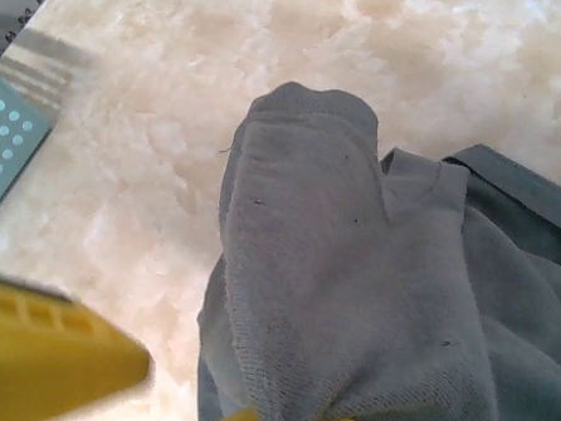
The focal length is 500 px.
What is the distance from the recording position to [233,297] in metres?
0.091

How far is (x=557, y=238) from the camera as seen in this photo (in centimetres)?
28.1

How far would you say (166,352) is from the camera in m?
0.333

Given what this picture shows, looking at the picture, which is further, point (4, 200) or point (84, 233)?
point (4, 200)

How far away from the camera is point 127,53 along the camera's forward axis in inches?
18.34

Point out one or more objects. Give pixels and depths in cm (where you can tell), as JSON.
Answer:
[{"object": "pale marbled table", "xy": [528, 50], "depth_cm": 34.4}, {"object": "t-shirt", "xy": [340, 277]}]

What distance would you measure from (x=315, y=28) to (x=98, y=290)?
0.268 meters

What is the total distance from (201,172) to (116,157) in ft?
0.279

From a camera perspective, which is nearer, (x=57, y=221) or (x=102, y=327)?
(x=102, y=327)

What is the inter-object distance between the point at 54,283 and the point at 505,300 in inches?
12.73

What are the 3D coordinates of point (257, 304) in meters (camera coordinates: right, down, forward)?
(-0.004, 0.017, 0.089)

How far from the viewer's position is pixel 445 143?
1.100ft

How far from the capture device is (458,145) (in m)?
0.332

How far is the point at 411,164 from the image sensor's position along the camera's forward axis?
314 millimetres

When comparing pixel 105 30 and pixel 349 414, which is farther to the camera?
pixel 105 30

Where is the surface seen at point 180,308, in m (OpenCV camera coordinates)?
(-0.070, 0.069, 0.344)

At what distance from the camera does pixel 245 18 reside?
0.437 m
